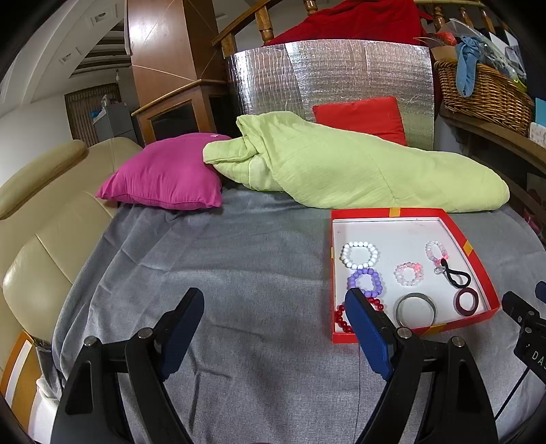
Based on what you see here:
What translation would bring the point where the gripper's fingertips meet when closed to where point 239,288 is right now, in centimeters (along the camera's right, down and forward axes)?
(-5.5, 5.4, 20.0)

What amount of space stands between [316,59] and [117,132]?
4.056m

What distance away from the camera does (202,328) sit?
0.276 m

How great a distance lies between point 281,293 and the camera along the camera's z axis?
0.311 meters

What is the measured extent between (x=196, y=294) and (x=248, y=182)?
43.5 cm

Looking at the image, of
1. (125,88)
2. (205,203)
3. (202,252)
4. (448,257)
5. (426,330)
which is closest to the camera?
(426,330)

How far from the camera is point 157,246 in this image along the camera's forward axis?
49.3cm

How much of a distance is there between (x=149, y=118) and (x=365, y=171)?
1021mm

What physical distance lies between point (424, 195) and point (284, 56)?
0.861m

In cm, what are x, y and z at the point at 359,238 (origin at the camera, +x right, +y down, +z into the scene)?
(16.2, 0.8, 36.8)

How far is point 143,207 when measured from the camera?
55.6 cm

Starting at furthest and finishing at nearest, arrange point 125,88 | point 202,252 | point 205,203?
point 125,88 → point 205,203 → point 202,252

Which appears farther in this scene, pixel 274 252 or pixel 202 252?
pixel 202 252

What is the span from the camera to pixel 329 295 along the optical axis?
11.53 inches

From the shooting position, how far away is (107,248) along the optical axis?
0.454 metres

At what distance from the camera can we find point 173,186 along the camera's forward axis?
0.510 m

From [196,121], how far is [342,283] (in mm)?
891

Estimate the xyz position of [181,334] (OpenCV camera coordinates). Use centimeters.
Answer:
(-4.1, 4.5, 8.0)

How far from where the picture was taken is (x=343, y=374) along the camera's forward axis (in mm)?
191

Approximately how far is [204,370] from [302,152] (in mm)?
450

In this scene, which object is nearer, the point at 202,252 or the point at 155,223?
the point at 202,252

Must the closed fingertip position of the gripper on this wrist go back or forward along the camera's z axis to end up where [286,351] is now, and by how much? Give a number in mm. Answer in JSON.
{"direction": "forward", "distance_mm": 100}

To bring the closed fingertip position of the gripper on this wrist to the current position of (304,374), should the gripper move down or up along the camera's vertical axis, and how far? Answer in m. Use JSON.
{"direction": "down", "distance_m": 0.129}

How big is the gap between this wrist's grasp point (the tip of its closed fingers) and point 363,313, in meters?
0.061

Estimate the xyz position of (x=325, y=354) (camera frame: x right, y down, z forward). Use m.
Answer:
(0.064, 0.146, 0.218)

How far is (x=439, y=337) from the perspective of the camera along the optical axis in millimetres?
183
